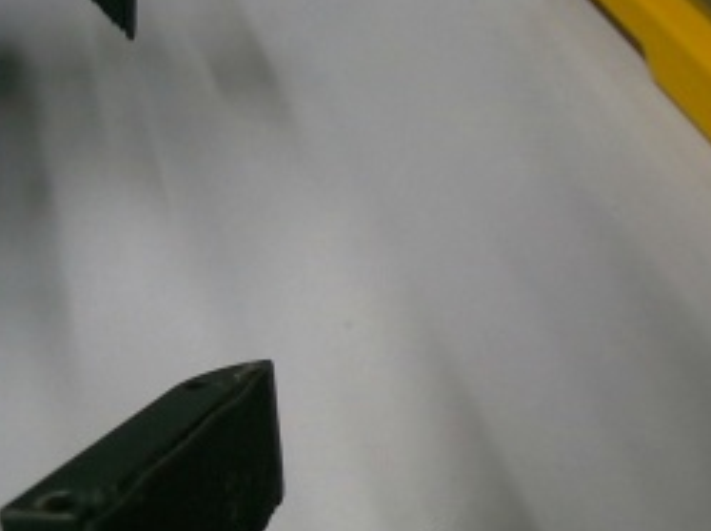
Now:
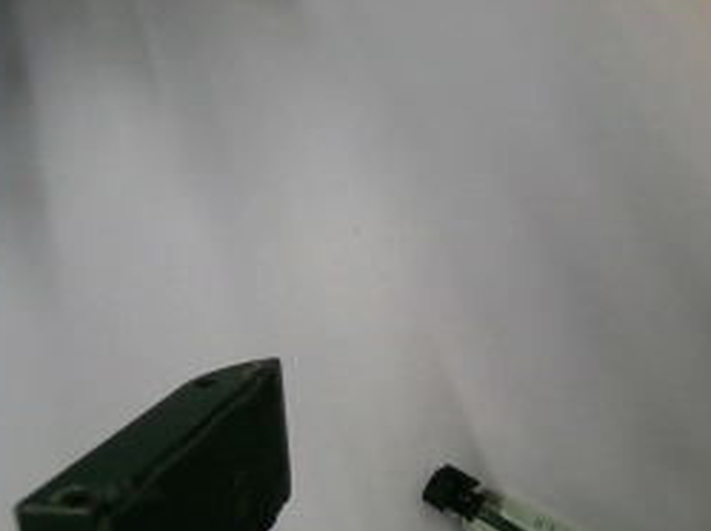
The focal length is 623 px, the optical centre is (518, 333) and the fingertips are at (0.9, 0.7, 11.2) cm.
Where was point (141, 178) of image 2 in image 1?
[151, 282]
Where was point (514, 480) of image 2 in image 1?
out of view
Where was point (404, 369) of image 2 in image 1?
[394, 449]
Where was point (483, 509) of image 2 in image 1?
out of view
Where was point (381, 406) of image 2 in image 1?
[373, 485]
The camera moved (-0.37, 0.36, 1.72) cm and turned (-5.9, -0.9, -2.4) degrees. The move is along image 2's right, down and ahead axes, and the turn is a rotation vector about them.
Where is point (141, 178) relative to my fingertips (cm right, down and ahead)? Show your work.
In image 1: (151, 282)
Lens distortion: small, but the parallax is too slight for a reliable depth
Depth by eye ≈ 17.3 cm
Right of the camera ≈ -10.6 cm
Down from the camera ≈ -4.4 cm
From the fingertips = (right, down, depth) − fingertips = (-10.6, -4.4, 17.3) − (0.9, 0.7, 11.2) = (-11.5, -5.1, 6.1) cm
Would the fingertips close on that exact spot? no
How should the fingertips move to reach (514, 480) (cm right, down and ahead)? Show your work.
In image 1: out of view, so can't triangulate
Depth by eye ≈ 13.6 cm
Right of the camera = (x − centre x) × depth ÷ focal length = (514 − 518) × 13.6 ÷ 623 = -0.1 cm
Down from the camera = (y − centre y) × depth ÷ focal length = (480 − 333) × 13.6 ÷ 623 = 3.2 cm
From the fingertips = (right, down, depth) − fingertips = (-0.1, 3.2, 13.6) − (0.9, 0.7, 11.2) = (-1.0, 2.5, 2.4) cm
Would the fingertips close on that exact spot? no
